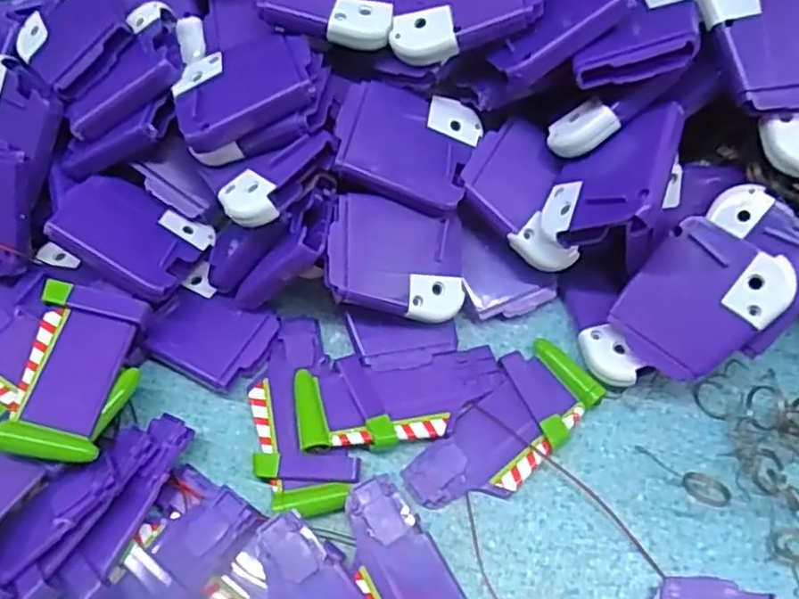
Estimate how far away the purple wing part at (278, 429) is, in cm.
29.8
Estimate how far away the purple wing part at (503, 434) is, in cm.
29.3
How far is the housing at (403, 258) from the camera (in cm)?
29.8
